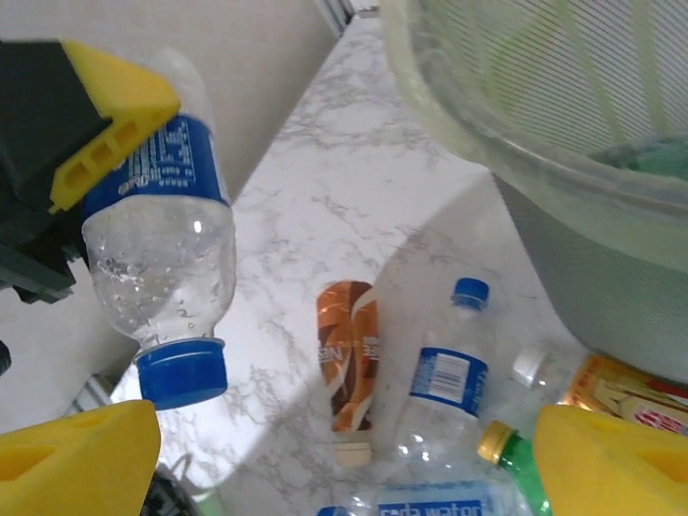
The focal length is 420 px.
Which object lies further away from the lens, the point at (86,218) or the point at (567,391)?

the point at (567,391)

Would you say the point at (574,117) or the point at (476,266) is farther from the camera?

the point at (476,266)

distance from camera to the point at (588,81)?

approx. 29.9 cm

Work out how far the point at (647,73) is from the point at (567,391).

approx. 23.5 cm

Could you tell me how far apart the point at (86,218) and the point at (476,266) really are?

approx. 34.2 cm

